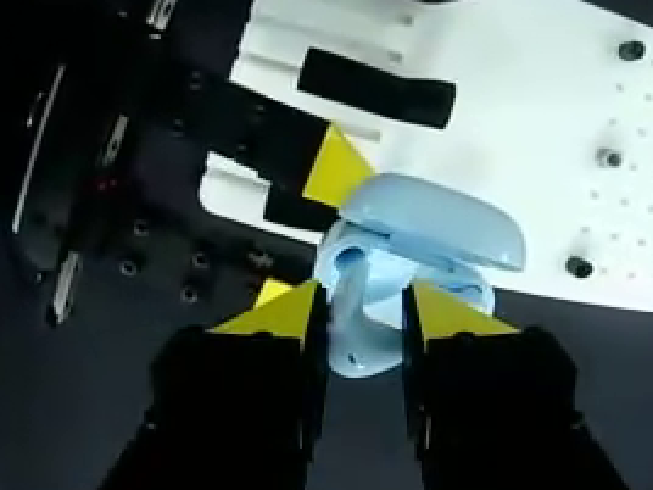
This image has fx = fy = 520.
The point at (20, 323) or the point at (181, 101): which one is farther away from the camera? Reply in plain English.
In this photo, of the point at (20, 323) and the point at (181, 101), the more distant one is the point at (20, 323).
Please tell me the depth of the point at (220, 86) as seen from the camera. (in cm) Reply in plain English.
The distance between the camera and the point at (220, 86) comes out to 13.5 centimetres.
How far off is the point at (283, 120) from whoever took this picture? (in cm) Reply in plain English.
The z-distance from the camera to the point at (283, 120) is 13.5 centimetres.
Give me the depth of the point at (642, 45). (in cm) Reply in plain English.
Looking through the camera, the point at (642, 45) is about 21.7 centimetres away.
The point at (40, 232) or the point at (118, 415): which one is farther away from the camera? Reply in plain English.
Given the point at (40, 232) and the point at (118, 415), the farther one from the lens is the point at (118, 415).
Measure the straight-line distance from the point at (220, 86) to the point at (642, 45). (in cm) Reply in plain English.
The segment joining the point at (220, 86) and the point at (642, 45) has a length of 21.7 centimetres.
